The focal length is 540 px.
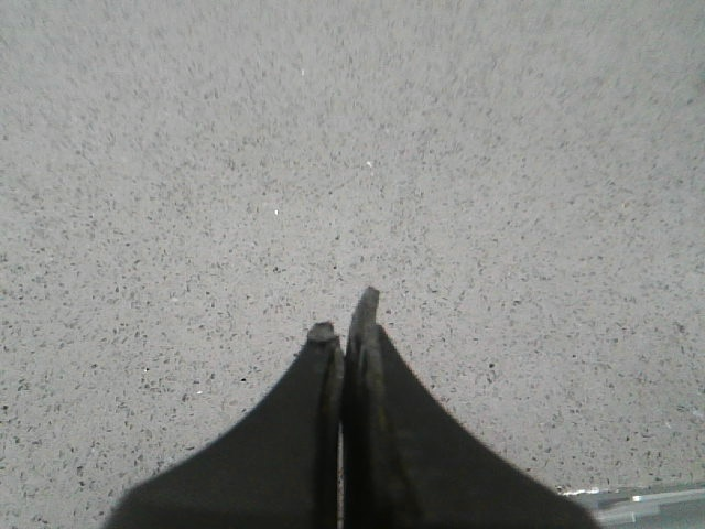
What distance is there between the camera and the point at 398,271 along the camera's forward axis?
1.026 ft

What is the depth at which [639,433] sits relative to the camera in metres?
0.27

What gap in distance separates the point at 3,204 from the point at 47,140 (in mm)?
53

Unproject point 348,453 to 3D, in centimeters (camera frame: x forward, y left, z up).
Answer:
(9.9, 0.1, -3.9)

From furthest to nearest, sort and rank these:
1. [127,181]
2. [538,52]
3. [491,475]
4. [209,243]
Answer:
[538,52] > [127,181] > [209,243] > [491,475]

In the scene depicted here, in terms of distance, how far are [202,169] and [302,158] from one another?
65 mm

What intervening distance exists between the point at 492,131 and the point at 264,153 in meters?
0.16

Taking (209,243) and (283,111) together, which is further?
(283,111)

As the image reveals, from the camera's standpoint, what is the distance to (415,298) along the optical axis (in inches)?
11.97

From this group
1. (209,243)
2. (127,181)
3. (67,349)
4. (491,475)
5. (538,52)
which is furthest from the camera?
(538,52)

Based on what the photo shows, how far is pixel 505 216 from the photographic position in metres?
0.34

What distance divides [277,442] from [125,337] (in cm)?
24.2

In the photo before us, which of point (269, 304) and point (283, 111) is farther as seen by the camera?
point (283, 111)

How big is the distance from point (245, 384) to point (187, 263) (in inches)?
3.14

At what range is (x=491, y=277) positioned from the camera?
313 millimetres

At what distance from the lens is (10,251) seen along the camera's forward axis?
310mm

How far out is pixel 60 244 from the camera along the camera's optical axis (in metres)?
0.31

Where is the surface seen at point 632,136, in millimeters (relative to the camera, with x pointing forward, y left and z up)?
(377, -193, 72)

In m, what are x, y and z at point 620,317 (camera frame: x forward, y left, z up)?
(0.303, -0.149, -0.043)

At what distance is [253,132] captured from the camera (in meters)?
0.37

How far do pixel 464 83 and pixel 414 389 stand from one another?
1.138 feet

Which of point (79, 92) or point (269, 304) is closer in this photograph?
point (269, 304)

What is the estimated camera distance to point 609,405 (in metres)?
0.28
